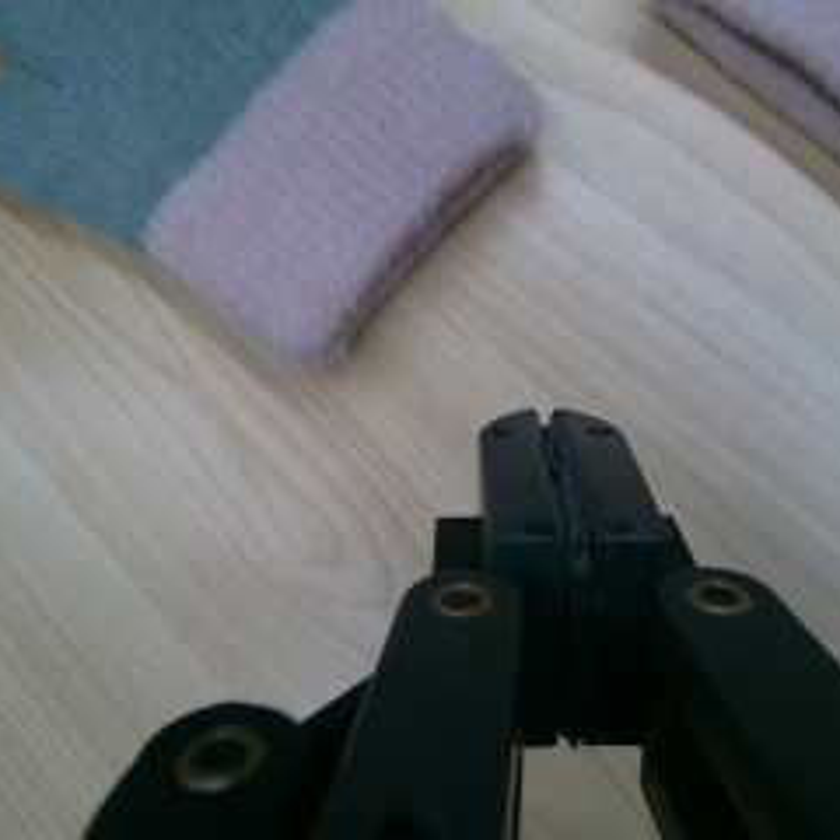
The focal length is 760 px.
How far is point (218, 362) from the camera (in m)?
0.17
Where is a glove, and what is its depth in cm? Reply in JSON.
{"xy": [267, 134], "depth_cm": 16.3}
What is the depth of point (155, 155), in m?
0.17
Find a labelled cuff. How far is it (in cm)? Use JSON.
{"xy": [386, 124], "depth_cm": 16.0}
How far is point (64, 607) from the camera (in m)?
0.16
